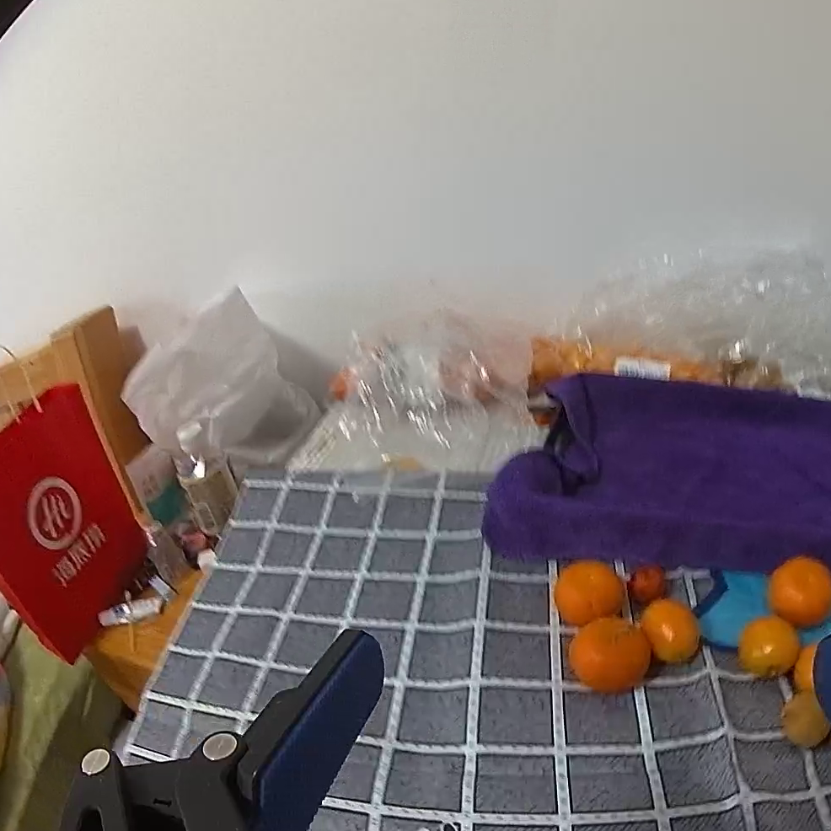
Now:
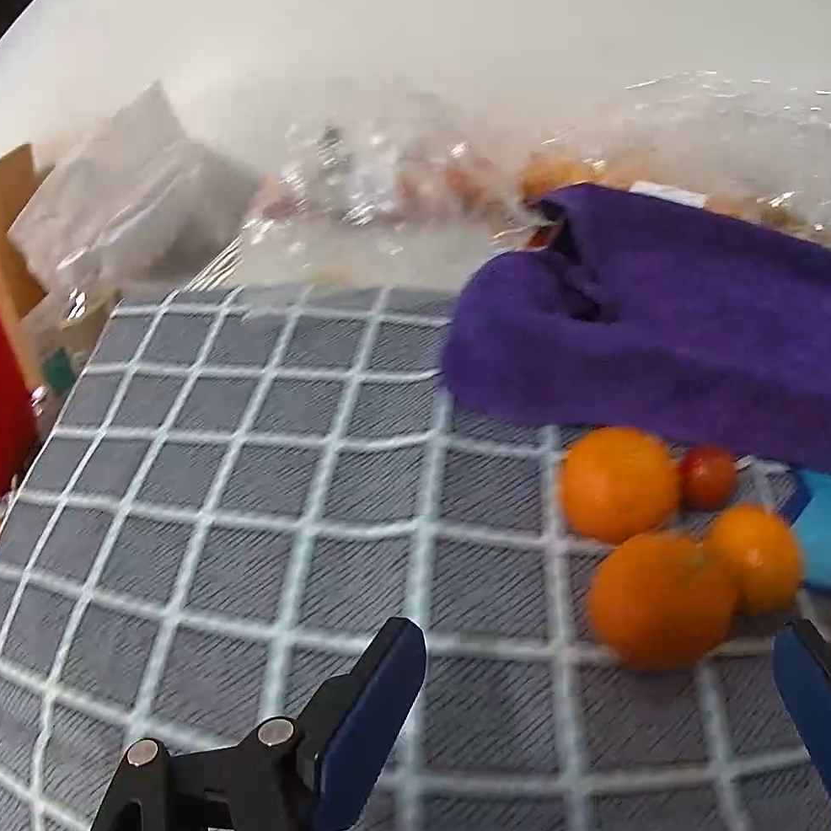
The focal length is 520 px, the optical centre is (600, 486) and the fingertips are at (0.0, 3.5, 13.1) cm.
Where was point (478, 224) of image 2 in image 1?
[501, 411]
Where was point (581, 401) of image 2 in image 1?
[570, 544]
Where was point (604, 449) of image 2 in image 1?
[580, 573]
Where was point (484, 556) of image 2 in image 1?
[514, 638]
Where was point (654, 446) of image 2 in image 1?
[612, 569]
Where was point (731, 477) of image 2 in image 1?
[661, 584]
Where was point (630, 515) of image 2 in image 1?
[594, 609]
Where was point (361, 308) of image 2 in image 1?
[429, 488]
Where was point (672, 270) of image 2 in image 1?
[641, 435]
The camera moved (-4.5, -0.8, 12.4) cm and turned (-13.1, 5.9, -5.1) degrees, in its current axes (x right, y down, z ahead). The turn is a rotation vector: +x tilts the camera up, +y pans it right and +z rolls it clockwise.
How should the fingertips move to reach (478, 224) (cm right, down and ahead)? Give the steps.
In image 1: (501, 411)
Lens distortion: too large to triangulate
Depth ≈ 26.8 cm
Right of the camera ≈ -7.1 cm
Down from the camera ≈ -15.2 cm
From the fingertips = (right, down, depth) - fingertips = (-7.1, -15.2, 26.8) - (0.0, 3.5, 13.1) = (-7.1, -18.7, 13.7) cm
Would the fingertips close on that exact spot? no
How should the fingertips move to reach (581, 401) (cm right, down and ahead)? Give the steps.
In image 1: (570, 544)
Lens distortion: small
Without the rotation = (570, 544) rotated by (13.1, -5.9, 5.1) degrees = (516, 419)
Disparity in x = 516 - 581 = -65 px
Pixels from centre = 516 - 600 = -84 px
Depth = (focal length × move right - pixels from centre × move ahead) / disparity = (520 × (-4.5) - (-84) × 12.4) / (-65) = (-2340 - (-1041.6)) / (-65) = -1298.4 / (-65) = 20.0 cm
Right of the camera = (x - centre x) × depth / focal length = (581 - 600) × 20.0 / 520 = -0.7 cm
Down from the camera = (y - centre y) × depth / focal length = (401 - 486) × 20.0 / 520 = -3.3 cm
From the fingertips = (right, down, depth) - fingertips = (-0.7, -3.3, 20.0) - (0.0, 3.5, 13.1) = (-0.7, -6.8, 6.9) cm
Would the fingertips close on that exact spot? no
